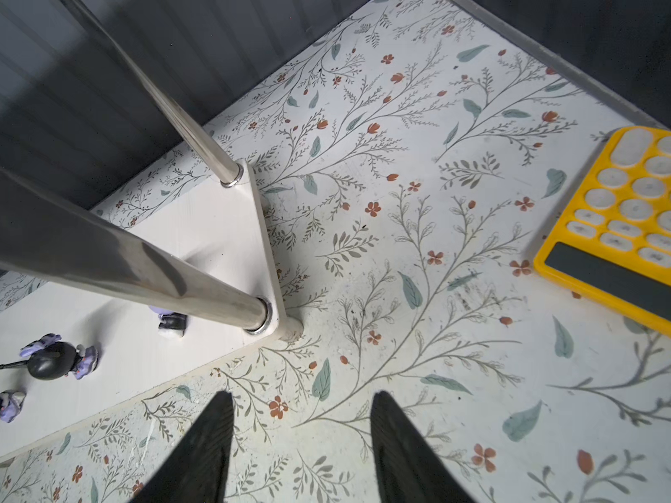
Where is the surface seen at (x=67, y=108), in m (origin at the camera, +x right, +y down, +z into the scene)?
(-0.436, -0.219, 0.406)

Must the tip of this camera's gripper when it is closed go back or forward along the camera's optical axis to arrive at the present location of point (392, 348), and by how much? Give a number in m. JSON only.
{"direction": "forward", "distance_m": 0.157}

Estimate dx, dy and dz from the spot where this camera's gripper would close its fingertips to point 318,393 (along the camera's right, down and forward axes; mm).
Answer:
(-4, 71, 162)

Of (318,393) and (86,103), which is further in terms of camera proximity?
(86,103)

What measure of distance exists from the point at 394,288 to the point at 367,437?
117 millimetres

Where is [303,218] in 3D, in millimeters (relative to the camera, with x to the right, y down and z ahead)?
(-40, -37, 333)

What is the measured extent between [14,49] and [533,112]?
64.3 cm

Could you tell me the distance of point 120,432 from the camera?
30.8 cm

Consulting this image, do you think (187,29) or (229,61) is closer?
(187,29)

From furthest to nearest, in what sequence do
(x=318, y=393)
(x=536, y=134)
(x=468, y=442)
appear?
(x=536, y=134), (x=318, y=393), (x=468, y=442)

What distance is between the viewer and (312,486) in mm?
233

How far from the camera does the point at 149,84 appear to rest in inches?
7.93

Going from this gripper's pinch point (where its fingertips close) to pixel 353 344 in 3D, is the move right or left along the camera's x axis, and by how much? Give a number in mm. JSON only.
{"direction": "right", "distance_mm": 27}

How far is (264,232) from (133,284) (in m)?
0.15

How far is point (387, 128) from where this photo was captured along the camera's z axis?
339 millimetres

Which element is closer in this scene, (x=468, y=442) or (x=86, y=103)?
(x=468, y=442)

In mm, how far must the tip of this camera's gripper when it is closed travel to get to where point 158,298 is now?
93

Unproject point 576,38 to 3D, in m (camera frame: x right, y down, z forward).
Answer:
(0.248, -0.209, 0.322)

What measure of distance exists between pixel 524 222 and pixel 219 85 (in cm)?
48.9

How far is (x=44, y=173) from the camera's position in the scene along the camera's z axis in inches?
18.32

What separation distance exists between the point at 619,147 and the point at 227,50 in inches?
19.44

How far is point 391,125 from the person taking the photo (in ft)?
1.11

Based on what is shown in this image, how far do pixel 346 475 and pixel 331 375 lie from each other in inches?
2.68

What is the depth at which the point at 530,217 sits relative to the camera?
10.03 inches

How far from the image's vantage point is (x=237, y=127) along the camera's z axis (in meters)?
0.45

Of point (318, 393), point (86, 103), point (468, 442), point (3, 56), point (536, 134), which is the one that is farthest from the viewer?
point (86, 103)

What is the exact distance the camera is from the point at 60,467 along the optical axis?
31.7 cm
